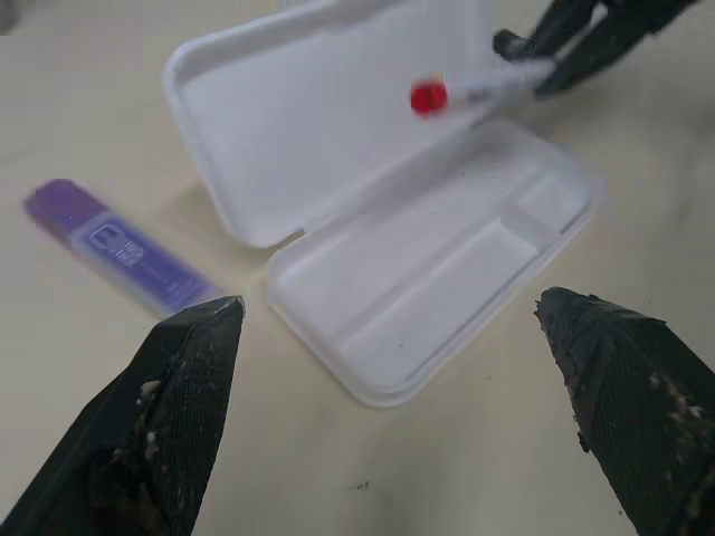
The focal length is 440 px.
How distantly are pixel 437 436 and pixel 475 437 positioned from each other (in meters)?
0.016

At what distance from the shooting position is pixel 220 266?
216 mm

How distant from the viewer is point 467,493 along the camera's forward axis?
0.170 m

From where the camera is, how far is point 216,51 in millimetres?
167

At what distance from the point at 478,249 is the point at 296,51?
13.1 centimetres

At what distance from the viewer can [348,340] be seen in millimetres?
199

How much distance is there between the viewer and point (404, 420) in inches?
7.23

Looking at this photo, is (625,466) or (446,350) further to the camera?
(446,350)

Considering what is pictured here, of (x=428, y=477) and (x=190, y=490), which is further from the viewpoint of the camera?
(x=428, y=477)

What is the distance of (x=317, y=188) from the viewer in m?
0.216

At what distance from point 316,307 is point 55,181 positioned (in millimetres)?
148

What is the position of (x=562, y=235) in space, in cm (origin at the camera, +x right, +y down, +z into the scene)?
(11.5, -2.1, 25.1)

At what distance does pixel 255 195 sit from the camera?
0.637 ft

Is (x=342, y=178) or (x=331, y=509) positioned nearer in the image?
(x=331, y=509)

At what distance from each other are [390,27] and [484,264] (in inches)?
5.02

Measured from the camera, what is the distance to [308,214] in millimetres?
215

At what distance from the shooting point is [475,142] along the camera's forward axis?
288mm

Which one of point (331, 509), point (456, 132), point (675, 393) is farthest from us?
point (456, 132)

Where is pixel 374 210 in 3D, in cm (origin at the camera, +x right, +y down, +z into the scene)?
(0.9, -3.3, 24.2)

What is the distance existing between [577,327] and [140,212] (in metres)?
0.216

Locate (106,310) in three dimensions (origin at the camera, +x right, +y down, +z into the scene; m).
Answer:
(-0.113, 0.018, 0.198)

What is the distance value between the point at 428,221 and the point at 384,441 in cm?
11.9

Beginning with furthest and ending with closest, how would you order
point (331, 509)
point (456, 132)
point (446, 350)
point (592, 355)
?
point (456, 132), point (446, 350), point (331, 509), point (592, 355)
